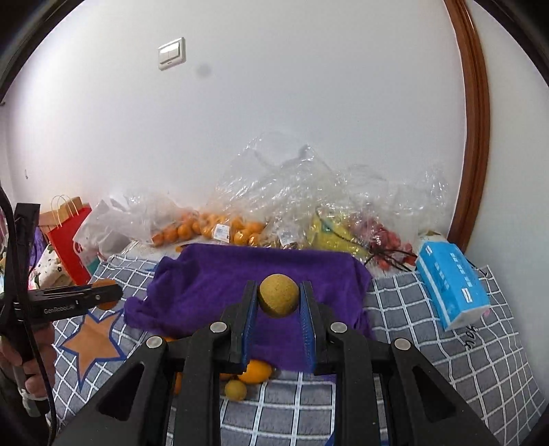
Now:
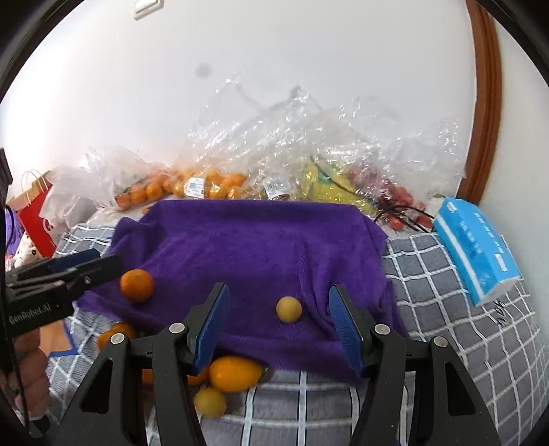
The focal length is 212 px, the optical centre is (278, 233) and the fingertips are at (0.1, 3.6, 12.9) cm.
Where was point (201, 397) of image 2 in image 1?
[230, 386]
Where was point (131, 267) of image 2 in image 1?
[173, 296]
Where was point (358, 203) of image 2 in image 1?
[352, 249]
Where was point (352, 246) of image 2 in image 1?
[343, 284]
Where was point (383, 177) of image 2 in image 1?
[372, 227]
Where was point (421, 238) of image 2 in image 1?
[402, 276]
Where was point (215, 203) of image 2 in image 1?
[239, 249]
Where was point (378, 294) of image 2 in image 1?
[355, 319]
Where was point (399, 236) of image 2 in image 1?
[385, 276]
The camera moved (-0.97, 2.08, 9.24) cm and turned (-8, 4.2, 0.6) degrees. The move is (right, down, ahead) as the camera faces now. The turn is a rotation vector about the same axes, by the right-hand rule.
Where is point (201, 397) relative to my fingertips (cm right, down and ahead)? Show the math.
Match in image 1: (230, 386)
Lens distortion: noticeable, but triangulation still works here
With the camera's turn undone = (230, 386) rotated by (8, -4.2, -0.6) degrees = (220, 348)
Parallax in y = 348 − 397 = -49 px
Pixels from centre = 348 − 233 = 115 px
Depth = (focal length × move down − pixels from centre × move ahead) ÷ parallax = (212 × 2.08 − 115 × 9.24) ÷ (-49) = (440.96 − 1062.6) ÷ (-49) = -621.64 ÷ (-49) = 12.7 cm
Right of the camera ≈ -6.3 cm
Down from the camera ≈ 13.5 cm
Offset = (right, down, depth) − fingertips = (-6.3, 13.5, 12.7) − (0.1, 3.6, 12.9) = (-6.4, 9.9, -0.2) cm
If I closed now, would that point be between the fingertips? no
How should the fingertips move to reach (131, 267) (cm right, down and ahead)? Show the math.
Match in image 1: (173, 296)
Lens distortion: too large to triangulate
Estimated depth ≈ 24.0 cm
Right of the camera ≈ -20.5 cm
Down from the camera ≈ 4.7 cm
Offset = (right, down, depth) − fingertips = (-20.5, 4.7, 24.0) − (0.1, 3.6, 12.9) = (-20.6, 1.1, 11.1) cm
If I closed now, would that point be between the fingertips? no
